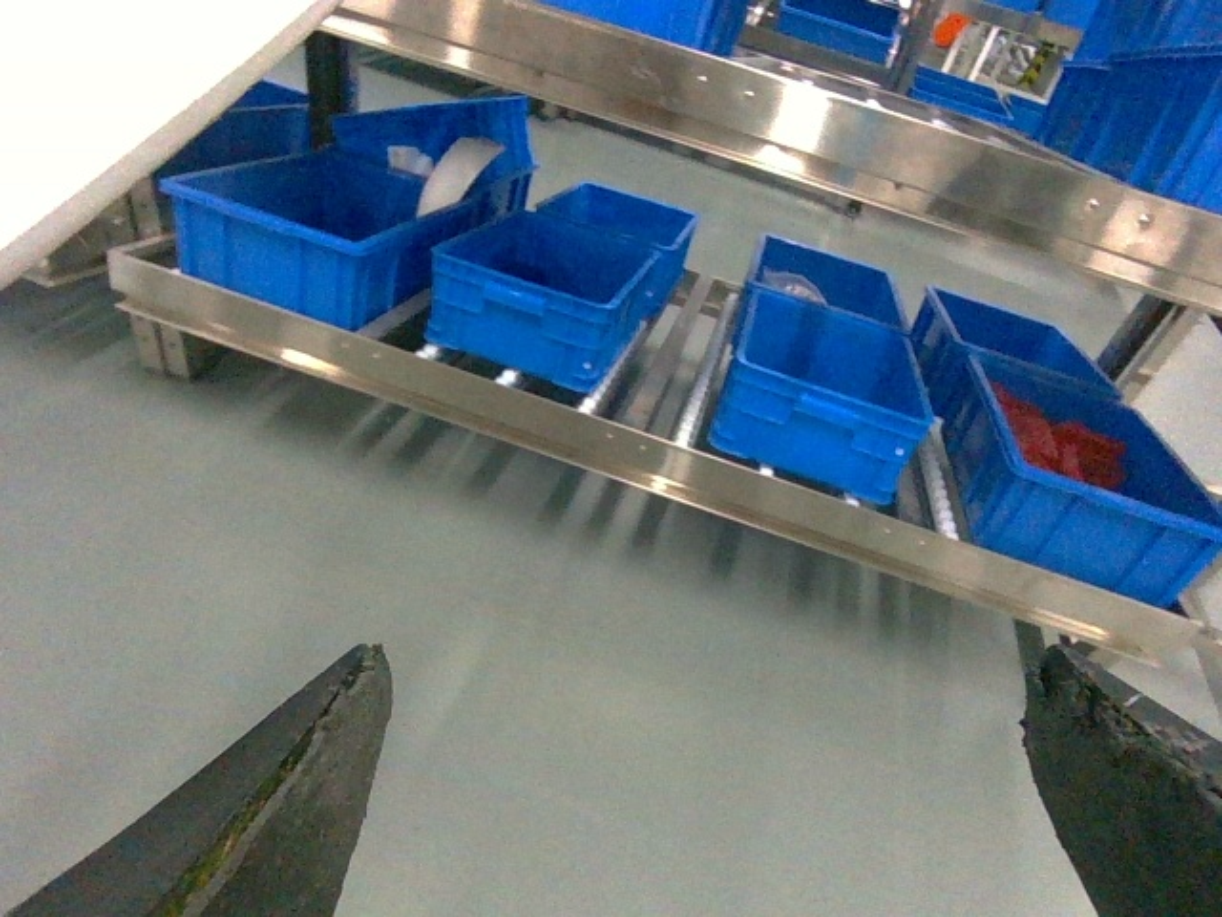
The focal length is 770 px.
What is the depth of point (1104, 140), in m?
1.118
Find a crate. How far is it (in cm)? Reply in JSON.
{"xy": [821, 402], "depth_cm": 118.7}
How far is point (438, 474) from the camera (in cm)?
161.9
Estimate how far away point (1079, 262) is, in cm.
90.4
